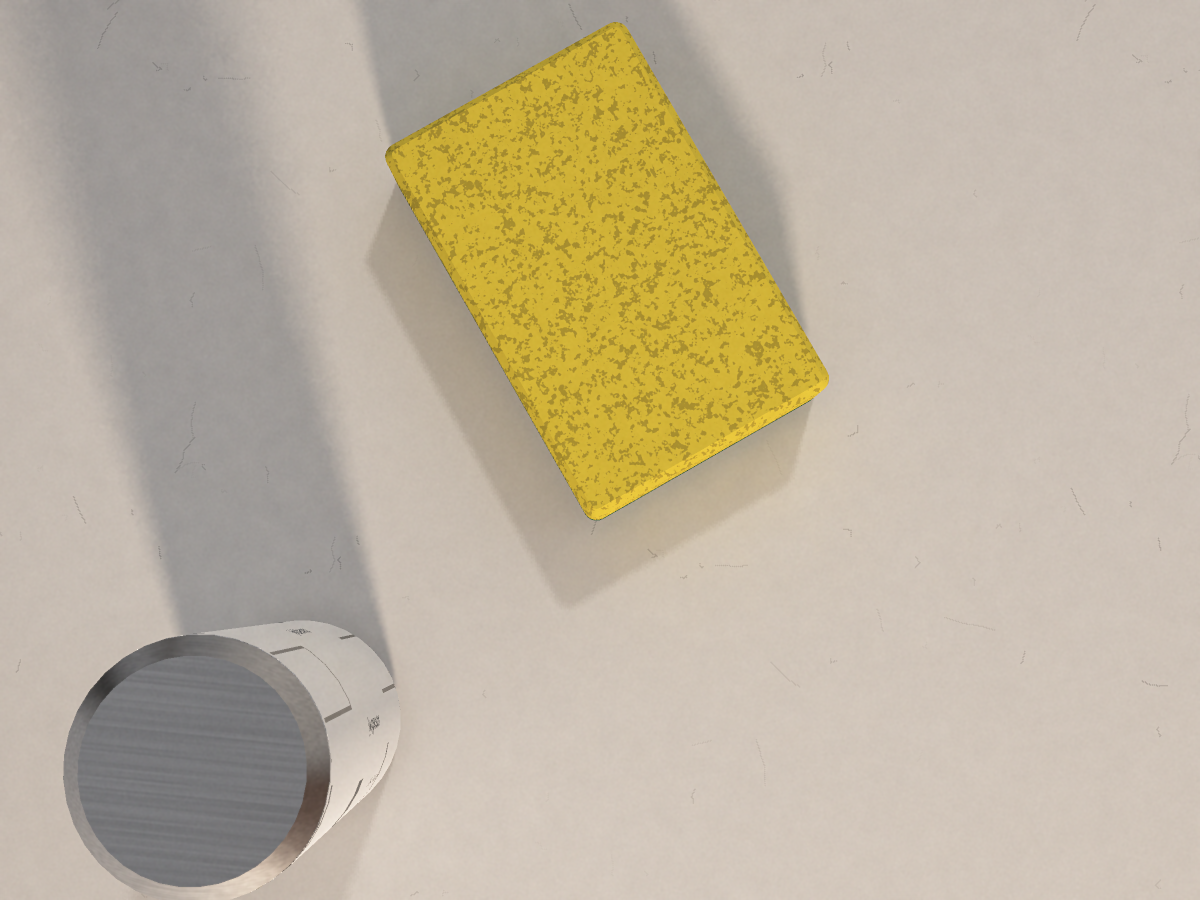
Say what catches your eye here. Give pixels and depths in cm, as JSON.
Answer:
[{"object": "sponge", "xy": [606, 270], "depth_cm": 46.1}]

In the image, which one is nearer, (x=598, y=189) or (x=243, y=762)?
(x=243, y=762)

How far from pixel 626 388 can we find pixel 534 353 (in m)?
0.025

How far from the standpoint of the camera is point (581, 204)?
463mm

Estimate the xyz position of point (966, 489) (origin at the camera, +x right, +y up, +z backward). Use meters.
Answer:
(0.100, -0.011, -0.488)

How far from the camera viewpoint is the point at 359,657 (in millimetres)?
449

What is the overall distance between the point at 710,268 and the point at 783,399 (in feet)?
0.127

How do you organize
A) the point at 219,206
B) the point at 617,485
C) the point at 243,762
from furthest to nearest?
the point at 219,206, the point at 617,485, the point at 243,762

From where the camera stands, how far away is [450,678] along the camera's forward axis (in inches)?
19.06

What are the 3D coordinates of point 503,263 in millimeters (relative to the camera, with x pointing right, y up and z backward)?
(-25, 48, -461)

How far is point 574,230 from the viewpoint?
1.516 feet

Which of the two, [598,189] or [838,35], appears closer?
[598,189]

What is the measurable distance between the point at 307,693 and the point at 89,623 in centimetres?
15.3

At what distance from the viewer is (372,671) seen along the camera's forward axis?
452 millimetres

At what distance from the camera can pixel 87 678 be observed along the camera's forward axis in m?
0.484

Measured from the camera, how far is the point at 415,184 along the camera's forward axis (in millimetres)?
463

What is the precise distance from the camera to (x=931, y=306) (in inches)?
19.36

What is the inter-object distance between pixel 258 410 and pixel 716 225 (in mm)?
135
